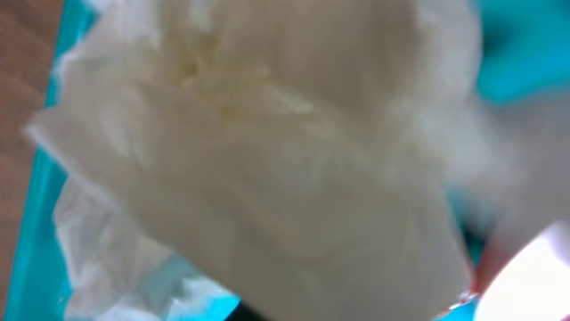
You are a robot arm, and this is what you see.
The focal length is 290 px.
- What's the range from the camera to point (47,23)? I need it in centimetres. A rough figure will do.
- 8 centimeters.
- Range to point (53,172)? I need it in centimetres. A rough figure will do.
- 9 centimeters.
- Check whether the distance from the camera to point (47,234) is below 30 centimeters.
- Yes.
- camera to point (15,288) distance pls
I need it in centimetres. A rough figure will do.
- 13 centimeters.
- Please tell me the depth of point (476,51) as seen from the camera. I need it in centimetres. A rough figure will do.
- 7 centimeters.
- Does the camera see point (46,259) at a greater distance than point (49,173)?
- Yes.
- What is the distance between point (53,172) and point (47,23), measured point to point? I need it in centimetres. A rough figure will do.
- 4 centimeters.
